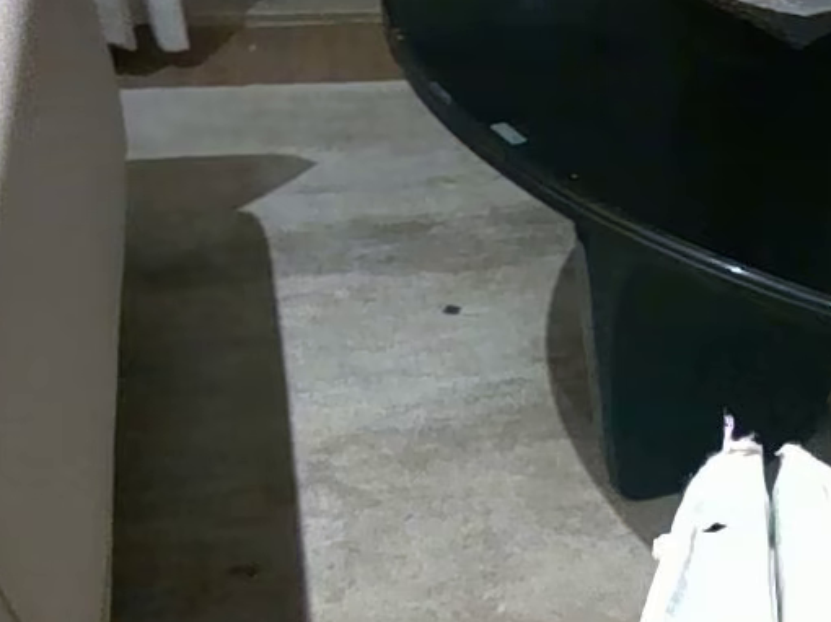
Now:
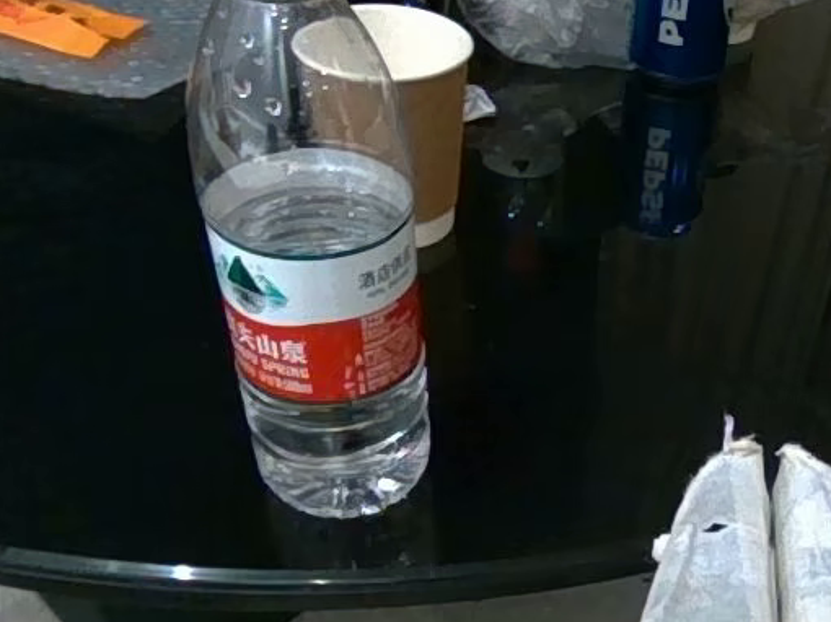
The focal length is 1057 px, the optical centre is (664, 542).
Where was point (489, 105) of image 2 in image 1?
out of view
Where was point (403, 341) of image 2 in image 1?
out of view
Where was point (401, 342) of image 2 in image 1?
out of view
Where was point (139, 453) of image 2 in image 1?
[800, 228]
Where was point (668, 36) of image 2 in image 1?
out of view
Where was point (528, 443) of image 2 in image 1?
out of view
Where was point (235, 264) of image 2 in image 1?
out of view
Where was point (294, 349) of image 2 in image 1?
out of view
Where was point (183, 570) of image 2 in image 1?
out of view
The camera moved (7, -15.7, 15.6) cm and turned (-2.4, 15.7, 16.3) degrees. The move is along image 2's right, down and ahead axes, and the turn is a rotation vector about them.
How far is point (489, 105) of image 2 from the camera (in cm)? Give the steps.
Same point in image 1: out of view, so can't triangulate
Depth by eye ~ 63.6 cm
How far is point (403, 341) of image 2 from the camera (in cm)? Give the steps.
Same point in image 1: out of view, so can't triangulate
Depth by eye ~ 35.9 cm
